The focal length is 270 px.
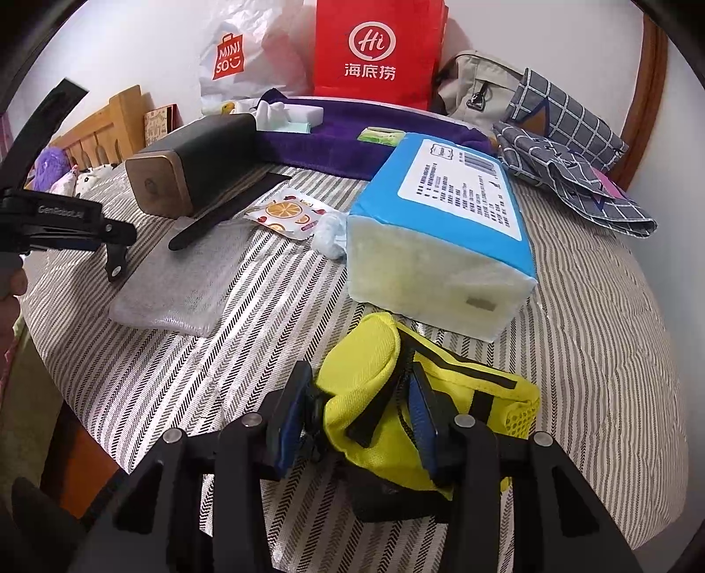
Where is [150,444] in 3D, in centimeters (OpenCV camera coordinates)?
(-10.3, 7.2, 9.0)

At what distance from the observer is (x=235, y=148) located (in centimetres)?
21.4

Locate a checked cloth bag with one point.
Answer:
(571, 143)

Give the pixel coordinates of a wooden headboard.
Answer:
[110,119]

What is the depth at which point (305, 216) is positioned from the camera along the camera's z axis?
0.633ft

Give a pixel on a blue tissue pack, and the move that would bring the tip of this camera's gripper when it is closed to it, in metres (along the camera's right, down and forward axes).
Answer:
(445, 220), offset (0.036, -0.071, -0.020)

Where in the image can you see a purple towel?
[352, 136]

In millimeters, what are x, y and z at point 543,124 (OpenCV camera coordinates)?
(312, -294, 303)

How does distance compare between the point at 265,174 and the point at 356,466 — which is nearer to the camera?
the point at 356,466

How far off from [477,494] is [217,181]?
0.900 ft

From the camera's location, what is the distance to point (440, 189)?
12.7 centimetres

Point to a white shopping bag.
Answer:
(238, 57)

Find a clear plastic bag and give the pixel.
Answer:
[176, 286]

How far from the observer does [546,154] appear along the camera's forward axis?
0.231 meters

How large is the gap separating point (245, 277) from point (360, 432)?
4.61 inches

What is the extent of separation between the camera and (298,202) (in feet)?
0.688

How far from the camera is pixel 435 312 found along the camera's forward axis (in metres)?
0.136

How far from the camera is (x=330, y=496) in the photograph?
0.092 m

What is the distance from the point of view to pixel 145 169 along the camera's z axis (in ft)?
0.516

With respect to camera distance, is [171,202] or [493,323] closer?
[493,323]

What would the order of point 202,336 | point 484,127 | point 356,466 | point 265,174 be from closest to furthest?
point 356,466
point 202,336
point 265,174
point 484,127

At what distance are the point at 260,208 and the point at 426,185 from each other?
0.421ft

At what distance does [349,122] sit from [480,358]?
0.394 meters
